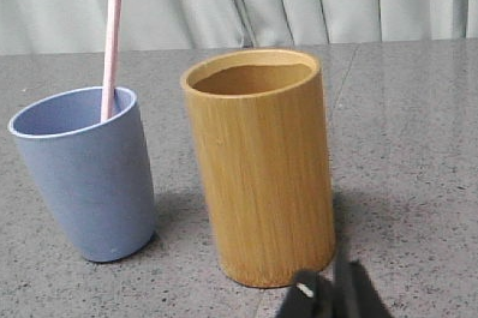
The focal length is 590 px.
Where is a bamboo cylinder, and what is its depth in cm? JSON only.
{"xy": [255, 100], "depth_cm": 31.9}
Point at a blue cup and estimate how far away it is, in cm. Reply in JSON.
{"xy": [87, 165], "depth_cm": 36.5}
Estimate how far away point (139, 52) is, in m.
0.842
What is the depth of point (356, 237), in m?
0.410
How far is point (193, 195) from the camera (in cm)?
48.1
